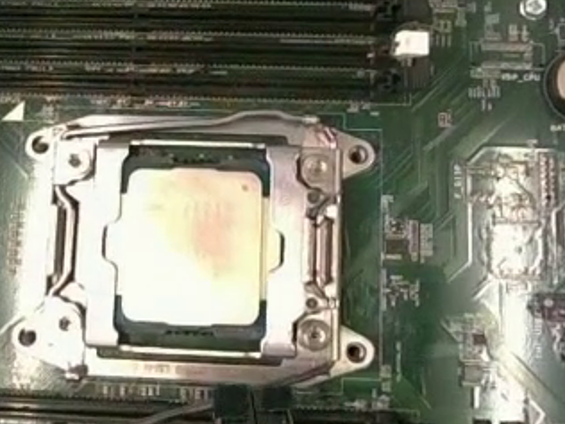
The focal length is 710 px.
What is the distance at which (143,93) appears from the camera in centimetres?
20.7

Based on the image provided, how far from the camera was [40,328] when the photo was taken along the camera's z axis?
200mm

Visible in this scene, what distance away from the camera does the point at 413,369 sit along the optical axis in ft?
0.68

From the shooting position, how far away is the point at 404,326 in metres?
0.21

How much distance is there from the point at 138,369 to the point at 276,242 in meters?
0.05

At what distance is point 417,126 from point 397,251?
0.04 metres

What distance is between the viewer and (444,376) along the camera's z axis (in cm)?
20.9

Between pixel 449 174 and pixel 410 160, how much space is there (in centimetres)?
1.2

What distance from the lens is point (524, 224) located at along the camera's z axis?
21.2cm

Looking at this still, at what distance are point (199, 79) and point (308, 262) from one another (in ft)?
0.20

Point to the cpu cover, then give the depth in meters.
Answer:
[77, 247], 0.200 meters

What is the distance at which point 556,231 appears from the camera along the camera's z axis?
21.3 centimetres

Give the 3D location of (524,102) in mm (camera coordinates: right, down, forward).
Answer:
(71, -32, 214)

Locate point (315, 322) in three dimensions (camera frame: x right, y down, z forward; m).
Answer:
(0.009, 0.030, 0.200)

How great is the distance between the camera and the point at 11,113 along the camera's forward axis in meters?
0.20
